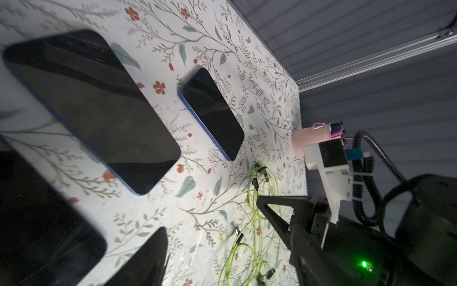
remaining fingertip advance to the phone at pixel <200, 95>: 183mm.
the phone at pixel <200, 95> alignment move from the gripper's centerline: Left by 41mm and up by 38mm.
